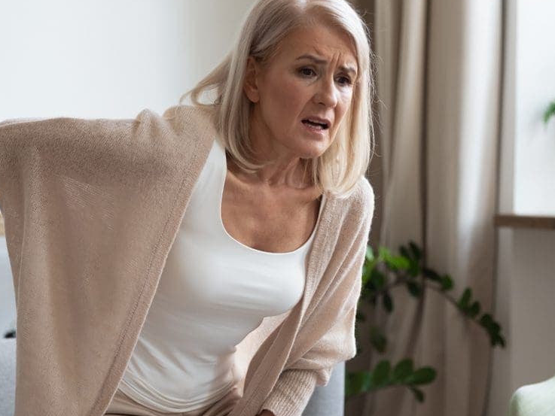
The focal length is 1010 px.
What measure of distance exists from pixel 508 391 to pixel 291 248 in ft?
4.55

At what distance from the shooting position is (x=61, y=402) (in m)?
1.41

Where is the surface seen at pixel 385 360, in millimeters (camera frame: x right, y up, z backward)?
(303, -430, -2843)

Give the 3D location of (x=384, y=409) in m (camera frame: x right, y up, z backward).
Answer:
(0.32, -0.61, -3.05)

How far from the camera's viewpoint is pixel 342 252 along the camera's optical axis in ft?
5.35

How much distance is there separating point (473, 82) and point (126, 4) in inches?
41.8

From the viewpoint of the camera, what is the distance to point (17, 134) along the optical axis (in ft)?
4.72

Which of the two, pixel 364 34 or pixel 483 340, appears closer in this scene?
pixel 364 34

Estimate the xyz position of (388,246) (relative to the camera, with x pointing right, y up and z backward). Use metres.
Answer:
(0.33, -0.11, -3.00)

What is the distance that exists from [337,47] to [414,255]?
57.2 inches

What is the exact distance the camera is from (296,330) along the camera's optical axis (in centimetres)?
162

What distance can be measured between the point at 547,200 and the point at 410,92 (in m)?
0.49

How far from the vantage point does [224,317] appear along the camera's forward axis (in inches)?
60.1

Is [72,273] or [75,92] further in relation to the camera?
[75,92]

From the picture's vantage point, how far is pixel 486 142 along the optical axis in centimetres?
277

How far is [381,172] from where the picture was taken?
314 cm

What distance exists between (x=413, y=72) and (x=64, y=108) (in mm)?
1008

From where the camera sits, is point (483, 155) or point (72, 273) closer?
point (72, 273)

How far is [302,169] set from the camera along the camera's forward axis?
5.39ft

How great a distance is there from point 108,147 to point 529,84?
1.61 meters

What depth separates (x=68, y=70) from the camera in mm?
2934
